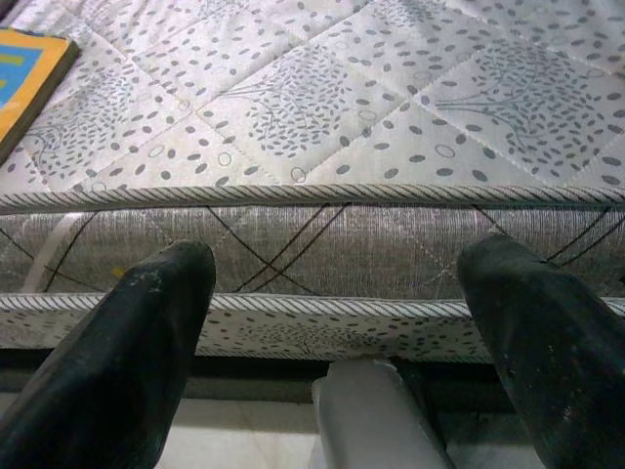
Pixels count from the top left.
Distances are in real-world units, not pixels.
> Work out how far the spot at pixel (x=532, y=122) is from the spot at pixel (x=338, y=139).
4.4 inches
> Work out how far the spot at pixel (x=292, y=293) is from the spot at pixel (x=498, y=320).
6.6 inches
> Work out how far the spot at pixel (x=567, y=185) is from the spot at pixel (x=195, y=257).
7.6 inches
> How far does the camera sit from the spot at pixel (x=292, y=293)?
9.4 inches
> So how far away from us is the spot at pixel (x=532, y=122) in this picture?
8.8 inches
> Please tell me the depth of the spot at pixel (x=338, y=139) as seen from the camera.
9.3 inches
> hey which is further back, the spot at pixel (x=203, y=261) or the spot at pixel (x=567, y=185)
the spot at pixel (x=567, y=185)
